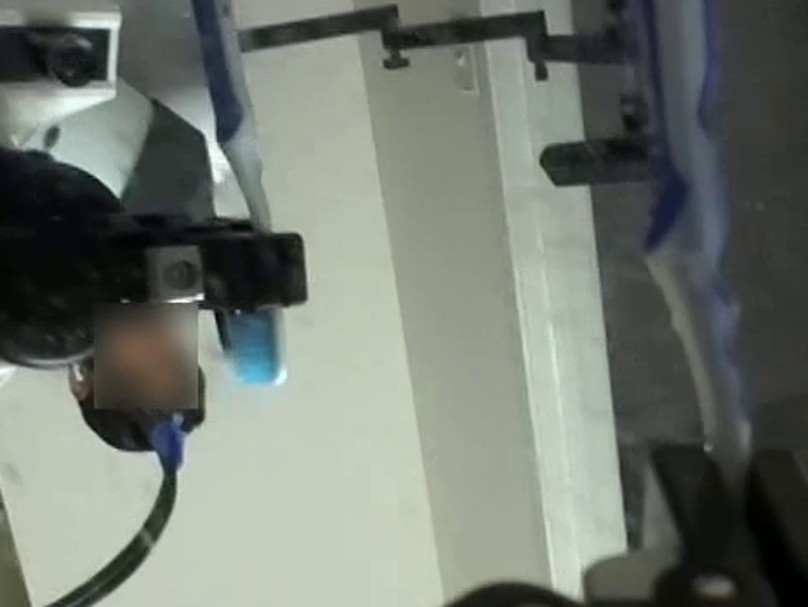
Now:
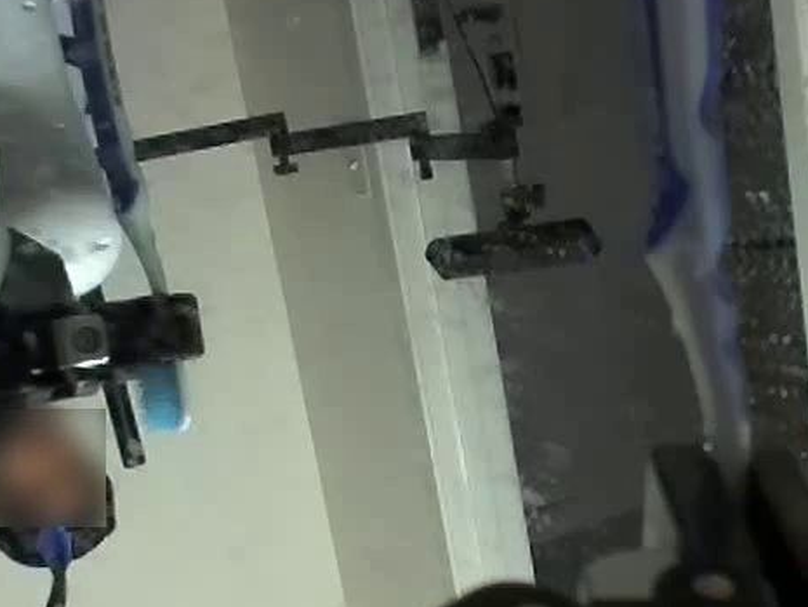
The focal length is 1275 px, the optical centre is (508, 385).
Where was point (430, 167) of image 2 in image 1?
[545, 68]
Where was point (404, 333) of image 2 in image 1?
[504, 247]
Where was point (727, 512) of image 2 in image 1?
on the gripper
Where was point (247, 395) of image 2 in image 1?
[346, 288]
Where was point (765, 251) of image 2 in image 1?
out of view
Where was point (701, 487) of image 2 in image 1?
on the gripper
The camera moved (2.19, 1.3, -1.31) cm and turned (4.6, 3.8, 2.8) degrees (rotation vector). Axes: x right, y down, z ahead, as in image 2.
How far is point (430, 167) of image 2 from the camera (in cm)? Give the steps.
Same point in image 1: (545, 68)
Lens distortion: small
Corrected for the turn = (545, 68) rotated by (-4.6, -3.8, -2.8) degrees = (448, 175)
Shift in x = 448 - 430 = 18 px
Pixels from centre = 448 - 508 = -60 px
Depth = (focal length * move right - pixels from centre * move ahead) / shift = (1275 * 2.19 - (-60) * (-1.31)) / 18 = (2792.25 - 78.6) / 18 = 2713.65 / 18 = 150.8 cm
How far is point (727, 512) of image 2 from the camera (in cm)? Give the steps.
Same point in image 1: it moves with the camera, so can't triangulate
Estimated depth: about 14.9 cm
